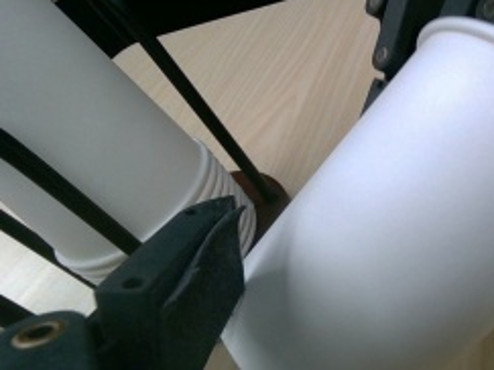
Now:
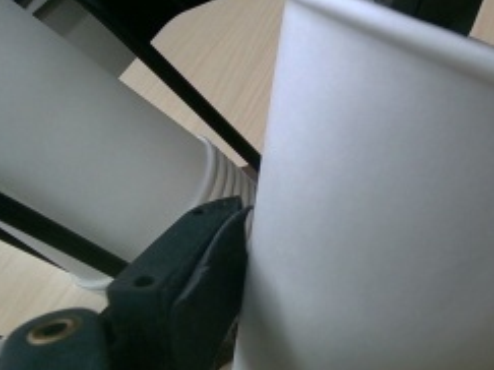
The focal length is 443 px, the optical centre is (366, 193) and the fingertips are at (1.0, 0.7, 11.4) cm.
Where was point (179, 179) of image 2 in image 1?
[173, 179]
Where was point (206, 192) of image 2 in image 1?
[196, 194]
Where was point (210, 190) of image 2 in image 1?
[200, 192]
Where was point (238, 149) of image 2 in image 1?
[232, 154]
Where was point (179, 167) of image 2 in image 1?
[175, 167]
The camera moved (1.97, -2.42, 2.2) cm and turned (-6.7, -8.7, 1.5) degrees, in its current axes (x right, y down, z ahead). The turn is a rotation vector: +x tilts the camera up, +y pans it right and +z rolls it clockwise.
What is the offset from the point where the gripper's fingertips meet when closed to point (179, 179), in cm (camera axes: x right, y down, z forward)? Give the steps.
Match in image 1: (173, 179)
Lens distortion: small
With the camera's turn undone = (173, 179) rotated by (6.7, 8.7, -1.5) degrees = (246, 133)
Shift in x = 246 - 179 = 67 px
Pixels from centre = 246 - 366 = -120 px
Depth = (focal length · move right - pixels from centre · move ahead) / shift = (443 · 1.97 - (-120) · 2.2) / 67 = (872.71 - (-264)) / 67 = 1136.71 / 67 = 17.0 cm
Right of the camera = (x - centre x) · depth / focal length = (179 - 366) · 17.0 / 443 = -7.2 cm
Down from the camera = (y - centre y) · depth / focal length = (179 - 193) · 17.0 / 443 = -0.5 cm
From the fingertips = (right, down, depth) - fingertips = (-7.2, -0.5, 17.0) - (1.0, 0.7, 11.4) = (-8.2, -1.2, 5.6) cm
Between the fingers? no
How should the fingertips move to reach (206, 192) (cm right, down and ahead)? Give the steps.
Match in image 1: (196, 194)
Lens distortion: small
With the camera's turn undone = (196, 194) rotated by (6.7, 8.7, -1.5) degrees = (268, 146)
Shift in x = 268 - 206 = 62 px
Pixels from centre = 268 - 366 = -98 px
Depth = (focal length · move right - pixels from centre · move ahead) / shift = (443 · 1.97 - (-98) · 2.2) / 62 = (872.71 - (-215.6)) / 62 = 1088.31 / 62 = 17.6 cm
Right of the camera = (x - centre x) · depth / focal length = (206 - 366) · 17.6 / 443 = -6.4 cm
Down from the camera = (y - centre y) · depth / focal length = (192 - 193) · 17.6 / 443 = 0.0 cm
From the fingertips = (right, down, depth) - fingertips = (-6.4, 0.0, 17.6) - (1.0, 0.7, 11.4) = (-7.4, -0.7, 6.2) cm
Between the fingers? no
